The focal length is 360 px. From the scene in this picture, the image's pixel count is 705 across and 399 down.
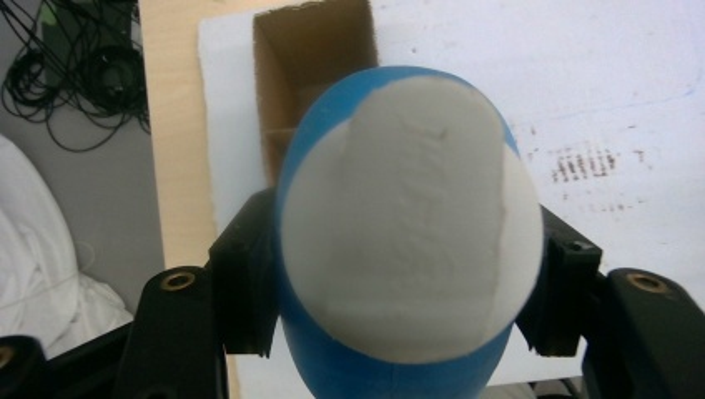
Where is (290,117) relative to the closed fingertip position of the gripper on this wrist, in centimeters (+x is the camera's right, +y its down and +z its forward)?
(-7.7, -9.7, 27.6)

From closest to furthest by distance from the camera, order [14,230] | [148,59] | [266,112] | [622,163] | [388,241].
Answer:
1. [388,241]
2. [266,112]
3. [622,163]
4. [148,59]
5. [14,230]

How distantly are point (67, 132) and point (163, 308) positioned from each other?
1502 mm

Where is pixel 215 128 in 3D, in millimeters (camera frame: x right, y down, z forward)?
(-180, -93, 471)

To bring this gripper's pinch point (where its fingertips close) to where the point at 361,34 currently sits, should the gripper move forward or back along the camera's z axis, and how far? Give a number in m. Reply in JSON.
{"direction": "forward", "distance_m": 0.228}

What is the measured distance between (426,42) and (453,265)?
0.44m

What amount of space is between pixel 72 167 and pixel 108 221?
0.23m

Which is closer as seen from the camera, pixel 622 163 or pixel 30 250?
pixel 622 163

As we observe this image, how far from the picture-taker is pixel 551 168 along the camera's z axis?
16.64 inches

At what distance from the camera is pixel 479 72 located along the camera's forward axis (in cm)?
43.8

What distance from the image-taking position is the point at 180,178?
0.48 metres

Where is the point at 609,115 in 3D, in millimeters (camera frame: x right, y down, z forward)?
(301, -99, 421)

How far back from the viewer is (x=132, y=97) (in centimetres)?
114.1

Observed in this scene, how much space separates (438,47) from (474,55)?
46 millimetres

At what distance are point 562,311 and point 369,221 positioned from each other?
0.05 metres

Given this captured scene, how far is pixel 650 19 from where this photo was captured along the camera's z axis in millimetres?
423

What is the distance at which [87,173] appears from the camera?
1195 millimetres

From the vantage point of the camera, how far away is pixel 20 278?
3.608ft

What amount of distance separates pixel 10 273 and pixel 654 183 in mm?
1574

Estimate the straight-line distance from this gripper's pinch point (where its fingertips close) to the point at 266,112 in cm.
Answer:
22.0

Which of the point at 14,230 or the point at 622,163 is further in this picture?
the point at 14,230

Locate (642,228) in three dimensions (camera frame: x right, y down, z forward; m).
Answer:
(0.332, 0.033, 0.410)

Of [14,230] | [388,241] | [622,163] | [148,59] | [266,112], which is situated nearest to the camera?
[388,241]

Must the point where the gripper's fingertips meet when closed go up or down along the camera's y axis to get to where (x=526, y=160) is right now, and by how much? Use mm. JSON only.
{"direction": "up", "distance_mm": 54}

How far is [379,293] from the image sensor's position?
0.218ft

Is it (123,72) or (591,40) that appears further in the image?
(123,72)

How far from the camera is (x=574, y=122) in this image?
0.42 meters
